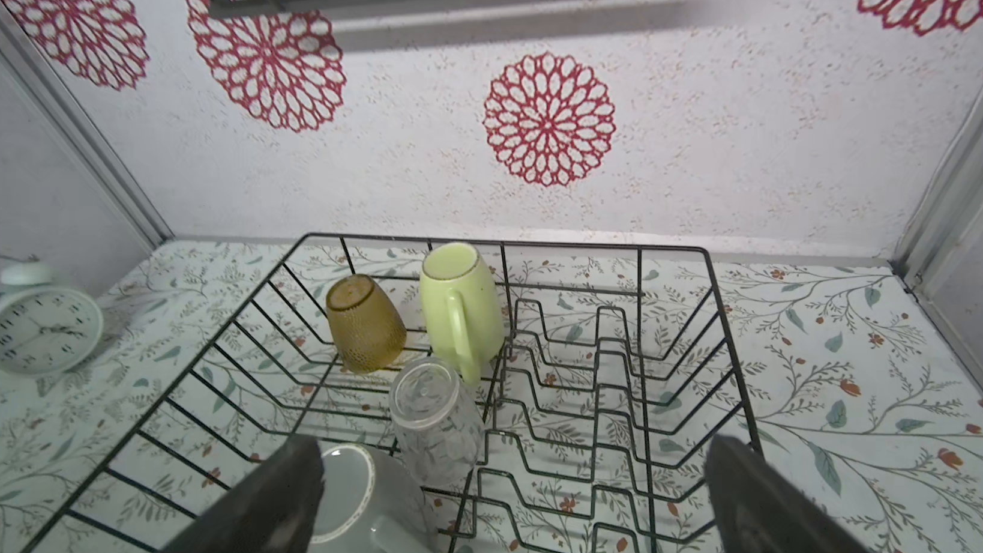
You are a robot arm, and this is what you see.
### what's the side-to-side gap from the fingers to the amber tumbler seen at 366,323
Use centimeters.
left by 15.6cm

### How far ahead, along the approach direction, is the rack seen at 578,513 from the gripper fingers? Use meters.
0.141m

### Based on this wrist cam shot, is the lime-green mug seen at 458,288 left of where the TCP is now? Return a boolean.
true

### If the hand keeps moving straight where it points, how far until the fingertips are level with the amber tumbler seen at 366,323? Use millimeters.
268mm

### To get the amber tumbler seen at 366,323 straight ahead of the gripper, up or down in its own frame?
down

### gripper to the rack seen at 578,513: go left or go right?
right

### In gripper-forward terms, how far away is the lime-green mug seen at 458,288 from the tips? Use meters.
0.251m

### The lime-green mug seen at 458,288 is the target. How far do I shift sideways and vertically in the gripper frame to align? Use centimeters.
left by 5.6cm, down by 12.3cm

